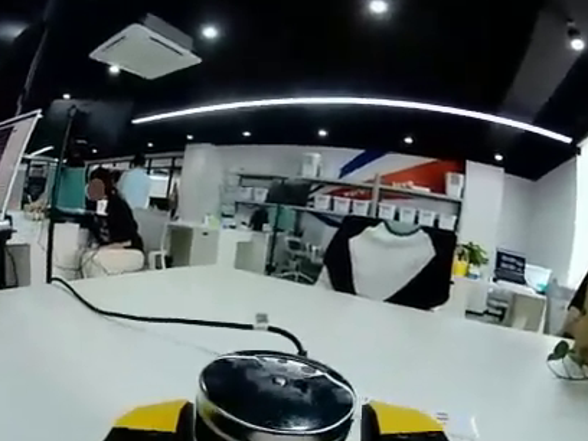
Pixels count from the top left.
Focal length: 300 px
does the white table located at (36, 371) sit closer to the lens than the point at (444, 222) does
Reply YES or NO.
YES
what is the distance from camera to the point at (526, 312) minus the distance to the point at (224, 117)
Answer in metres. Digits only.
-3.2
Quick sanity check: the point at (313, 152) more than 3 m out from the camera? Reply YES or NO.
YES
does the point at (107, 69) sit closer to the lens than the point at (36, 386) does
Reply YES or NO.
NO
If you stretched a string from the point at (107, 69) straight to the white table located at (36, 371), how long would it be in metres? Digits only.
4.2
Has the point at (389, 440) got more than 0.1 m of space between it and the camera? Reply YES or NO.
NO
